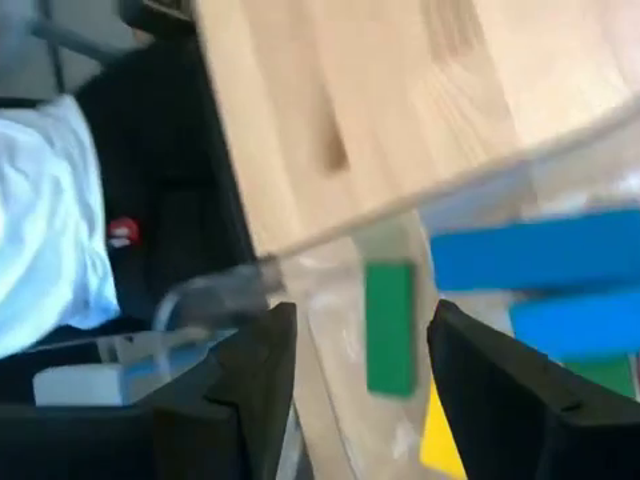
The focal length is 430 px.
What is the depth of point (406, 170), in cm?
24.9
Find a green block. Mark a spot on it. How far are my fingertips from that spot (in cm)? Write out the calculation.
Where the fingertips would meet: pixel (368, 316), depth ~ 10.9 cm
Green block: pixel (390, 327), depth ~ 24.1 cm
Forward = object depth - fingertip depth = 24.1 - 10.9 = 13.2 cm
Right of the fingertips ~ 2.5 cm
Down from the fingertips ~ 2.8 cm
Distance = sqrt(forward**2 + right**2 + down**2) = sqrt(13.2**2 + 2.5**2 + 2.8**2) = 13.7 cm
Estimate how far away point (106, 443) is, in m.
0.04
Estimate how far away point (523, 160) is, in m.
0.21
